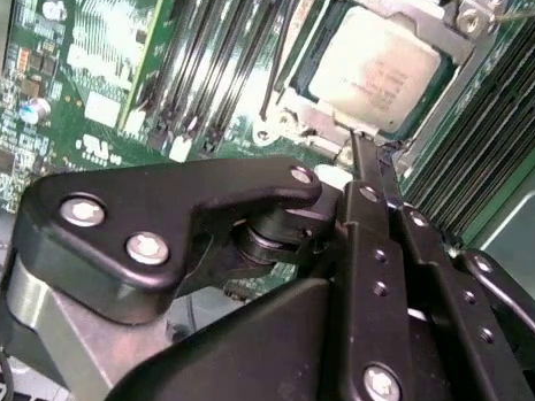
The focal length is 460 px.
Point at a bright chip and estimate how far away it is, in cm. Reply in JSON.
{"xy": [376, 69], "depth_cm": 18.0}
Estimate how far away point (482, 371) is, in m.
0.074
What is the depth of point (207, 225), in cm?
9.2
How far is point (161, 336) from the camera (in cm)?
7.1
